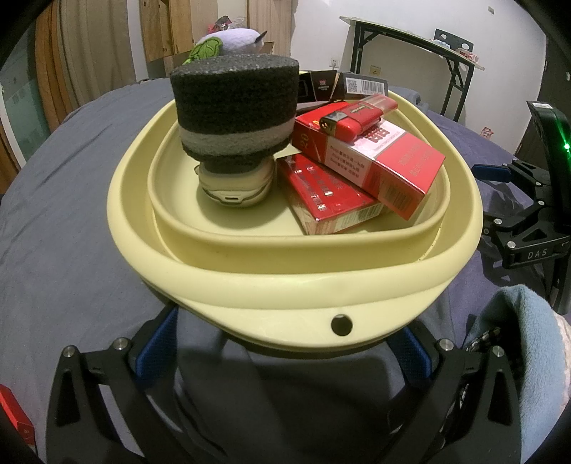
(1) So how far away from us is point <158, 351> in this picture? Use inches.
Solution: Maybe 2.7 inches.
(2) How far is point <315, 119> from me, looking through this camera? Use inches.
Solution: About 4.6 inches from the camera.
(3) Does the camera see point <338, 143> from a shorter distance than point <335, 309>?
Solution: no
(4) What's the camera's distance to point <404, 199>? Use inches.
Solution: Its depth is about 3.8 inches.
(5) How far does point <411, 182> lie from the point of view of this shot? Use inches.
Solution: Roughly 3.5 inches.
(6) What is the Euclidean distance between point <338, 143> and point <158, 351>? Use inches.
Solution: Somewhere around 5.0 inches.
(7) I'd like the distance from the camera to point <194, 413>. Use inches.
Solution: Estimated at 2.8 inches.
(8) How distant is point <335, 309> from point <315, 119>? Use inches.
Solution: Roughly 4.2 inches in a straight line.
